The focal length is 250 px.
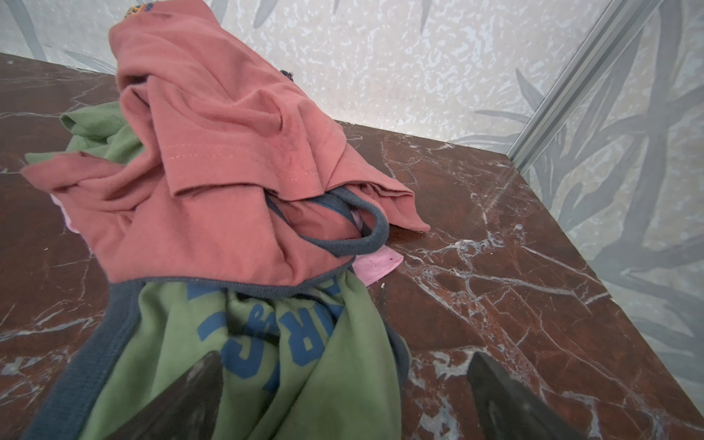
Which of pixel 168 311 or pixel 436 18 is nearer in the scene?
pixel 168 311

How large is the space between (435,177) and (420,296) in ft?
0.611

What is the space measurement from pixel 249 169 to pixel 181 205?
3.7cm

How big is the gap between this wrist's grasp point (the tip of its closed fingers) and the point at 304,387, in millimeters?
33

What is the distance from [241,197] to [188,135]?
0.040 meters

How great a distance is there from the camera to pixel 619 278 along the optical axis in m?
0.302

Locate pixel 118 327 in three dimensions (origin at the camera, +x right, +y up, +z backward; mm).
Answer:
(-110, -49, -121)

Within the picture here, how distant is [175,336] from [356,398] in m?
0.084

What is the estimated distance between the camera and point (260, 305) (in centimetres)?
12.6

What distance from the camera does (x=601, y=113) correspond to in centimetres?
34.7

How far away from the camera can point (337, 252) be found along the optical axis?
0.150 meters

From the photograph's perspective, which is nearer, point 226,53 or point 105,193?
point 105,193

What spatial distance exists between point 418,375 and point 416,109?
15.28 inches

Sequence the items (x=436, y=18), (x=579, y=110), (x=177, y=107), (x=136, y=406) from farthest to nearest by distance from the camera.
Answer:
(x=579, y=110)
(x=436, y=18)
(x=177, y=107)
(x=136, y=406)

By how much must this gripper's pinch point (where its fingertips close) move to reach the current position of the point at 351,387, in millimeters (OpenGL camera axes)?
(5, -20, -18)

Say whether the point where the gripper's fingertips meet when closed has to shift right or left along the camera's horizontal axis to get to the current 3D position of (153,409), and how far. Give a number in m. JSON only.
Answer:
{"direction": "left", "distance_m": 0.050}

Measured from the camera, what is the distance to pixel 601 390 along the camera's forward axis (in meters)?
0.189

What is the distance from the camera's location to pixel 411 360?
0.176 m

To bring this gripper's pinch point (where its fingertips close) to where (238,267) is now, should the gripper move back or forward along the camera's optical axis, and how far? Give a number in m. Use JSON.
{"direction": "forward", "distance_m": 0.026}

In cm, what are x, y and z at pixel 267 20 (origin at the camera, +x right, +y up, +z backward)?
(-10.8, 26.8, -35.3)

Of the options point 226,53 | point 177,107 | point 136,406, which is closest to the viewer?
point 136,406

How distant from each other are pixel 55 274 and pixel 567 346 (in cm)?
39.5

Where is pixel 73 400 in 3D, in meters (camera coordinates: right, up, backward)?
(-0.116, -0.072, -0.106)

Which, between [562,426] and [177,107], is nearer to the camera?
[562,426]

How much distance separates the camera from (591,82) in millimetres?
360

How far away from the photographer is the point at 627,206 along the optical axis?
12.01 inches

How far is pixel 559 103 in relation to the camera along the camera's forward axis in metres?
0.390
